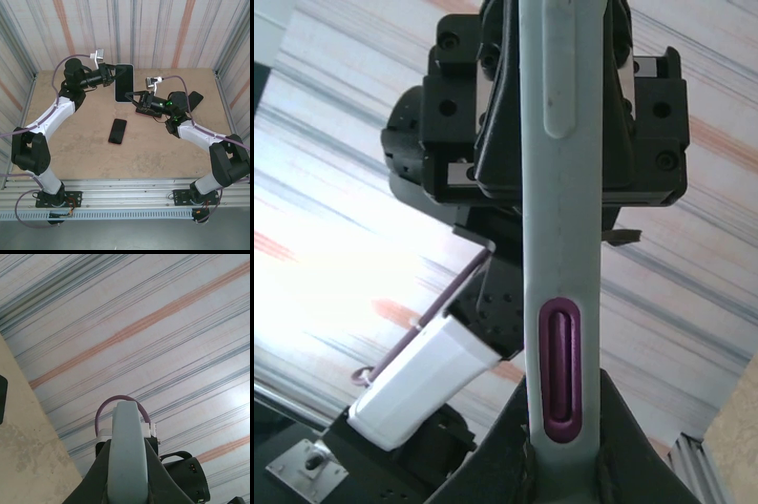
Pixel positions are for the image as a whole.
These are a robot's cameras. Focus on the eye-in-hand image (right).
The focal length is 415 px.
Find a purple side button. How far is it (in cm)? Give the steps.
Position in the image: (562, 363)
Edges: (558, 297), (562, 442)
Size in the image = sqrt((562 - 558)**2 + (442 - 297)**2) = 145 px
True size ~ 2.5 cm
Distance = focal length * true size / size in the image = 415 * 2.5 / 145 = 7.2 cm
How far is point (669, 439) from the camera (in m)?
0.753
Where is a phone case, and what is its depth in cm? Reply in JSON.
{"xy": [562, 241], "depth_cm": 6.7}
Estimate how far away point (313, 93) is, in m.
0.707
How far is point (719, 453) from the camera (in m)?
0.608
